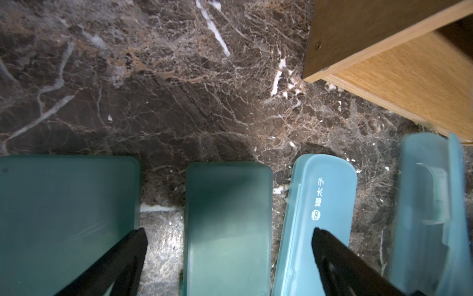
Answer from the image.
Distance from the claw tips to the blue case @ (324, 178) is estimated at 113 millimetres.
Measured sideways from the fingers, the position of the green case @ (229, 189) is 3 millimetres left.
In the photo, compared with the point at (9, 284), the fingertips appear higher.
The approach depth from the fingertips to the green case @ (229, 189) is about 33 millimetres.
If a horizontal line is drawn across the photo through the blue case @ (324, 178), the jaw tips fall below it.
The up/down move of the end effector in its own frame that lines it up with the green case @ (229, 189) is 4 millimetres up.
